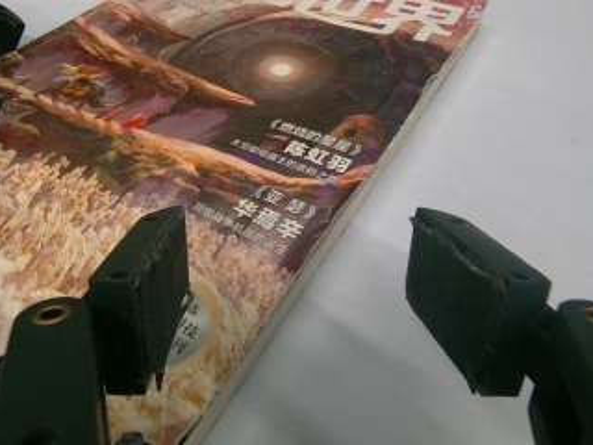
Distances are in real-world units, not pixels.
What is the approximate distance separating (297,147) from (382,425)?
0.10 meters

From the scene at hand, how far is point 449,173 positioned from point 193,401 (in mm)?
124

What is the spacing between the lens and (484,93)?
0.19m

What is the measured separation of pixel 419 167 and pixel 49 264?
141mm

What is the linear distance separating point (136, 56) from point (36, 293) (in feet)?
0.42

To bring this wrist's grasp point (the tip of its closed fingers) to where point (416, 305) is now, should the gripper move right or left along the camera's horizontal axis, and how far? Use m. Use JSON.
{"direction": "right", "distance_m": 0.028}

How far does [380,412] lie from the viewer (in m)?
0.11

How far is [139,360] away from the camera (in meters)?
0.07

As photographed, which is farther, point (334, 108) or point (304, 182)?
point (334, 108)

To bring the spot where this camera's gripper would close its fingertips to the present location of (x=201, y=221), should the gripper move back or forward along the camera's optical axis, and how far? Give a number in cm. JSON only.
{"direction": "forward", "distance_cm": 2.6}

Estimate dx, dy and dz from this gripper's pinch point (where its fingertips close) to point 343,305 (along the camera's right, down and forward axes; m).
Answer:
(0.014, 0.019, 0.016)

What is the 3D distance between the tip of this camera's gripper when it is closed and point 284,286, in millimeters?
17

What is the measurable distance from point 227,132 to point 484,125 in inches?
4.39

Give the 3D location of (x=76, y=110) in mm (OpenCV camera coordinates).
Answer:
(-96, -49, 168)

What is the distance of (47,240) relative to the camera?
0.13m

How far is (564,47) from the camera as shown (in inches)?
8.67

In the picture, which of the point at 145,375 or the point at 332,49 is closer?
the point at 145,375

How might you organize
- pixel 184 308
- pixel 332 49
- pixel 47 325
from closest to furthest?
pixel 47 325 < pixel 184 308 < pixel 332 49

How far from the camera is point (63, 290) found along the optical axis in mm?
122

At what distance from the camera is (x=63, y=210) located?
0.457 feet

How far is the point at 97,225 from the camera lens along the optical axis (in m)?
0.14

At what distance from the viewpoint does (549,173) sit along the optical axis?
0.17m

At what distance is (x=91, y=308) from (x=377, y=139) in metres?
0.12

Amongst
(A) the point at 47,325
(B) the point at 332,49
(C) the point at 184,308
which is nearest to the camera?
(A) the point at 47,325

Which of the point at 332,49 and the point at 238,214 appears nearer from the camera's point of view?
the point at 238,214

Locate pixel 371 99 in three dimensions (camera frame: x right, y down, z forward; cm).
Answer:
(3.1, -5.2, 17.4)

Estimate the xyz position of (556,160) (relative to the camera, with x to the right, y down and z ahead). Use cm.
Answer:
(10.4, -2.5, 16.9)
